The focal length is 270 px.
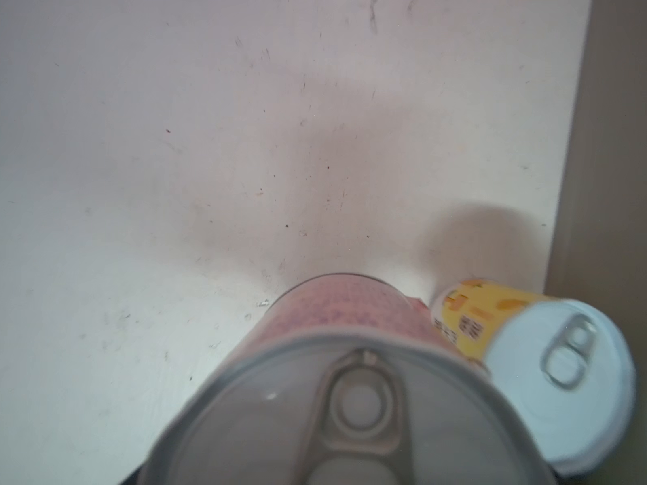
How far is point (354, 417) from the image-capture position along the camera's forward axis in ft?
0.198

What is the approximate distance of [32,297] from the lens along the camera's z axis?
169 millimetres

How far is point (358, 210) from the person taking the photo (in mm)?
173

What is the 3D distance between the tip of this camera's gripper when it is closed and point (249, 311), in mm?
93

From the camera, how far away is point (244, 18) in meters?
0.169

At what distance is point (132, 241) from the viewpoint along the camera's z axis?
0.170 m

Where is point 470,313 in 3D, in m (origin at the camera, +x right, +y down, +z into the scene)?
(0.077, 0.035, 0.138)

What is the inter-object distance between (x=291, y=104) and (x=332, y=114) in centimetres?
2.6

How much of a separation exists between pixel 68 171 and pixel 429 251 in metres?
0.224

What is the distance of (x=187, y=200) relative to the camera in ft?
0.559

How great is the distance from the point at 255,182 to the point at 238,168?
0.043ft

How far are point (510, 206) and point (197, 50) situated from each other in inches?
8.71

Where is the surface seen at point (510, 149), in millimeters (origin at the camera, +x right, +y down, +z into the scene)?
(127, -59, 176)

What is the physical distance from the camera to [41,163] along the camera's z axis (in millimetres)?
168

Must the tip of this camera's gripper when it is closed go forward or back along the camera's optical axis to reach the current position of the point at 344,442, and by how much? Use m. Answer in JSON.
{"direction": "back", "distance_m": 0.036}

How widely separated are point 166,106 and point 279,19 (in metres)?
0.086

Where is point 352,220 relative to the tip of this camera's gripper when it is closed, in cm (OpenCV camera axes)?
(1.4, -6.3, 7.9)

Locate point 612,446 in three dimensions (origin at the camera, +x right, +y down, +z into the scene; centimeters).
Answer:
(13.0, 8.6, 11.6)

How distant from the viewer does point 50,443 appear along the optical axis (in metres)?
0.171

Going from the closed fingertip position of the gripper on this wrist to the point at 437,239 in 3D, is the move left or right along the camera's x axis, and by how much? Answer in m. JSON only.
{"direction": "right", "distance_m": 0.071}

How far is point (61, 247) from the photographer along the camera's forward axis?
0.169 meters

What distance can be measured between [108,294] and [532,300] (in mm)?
229
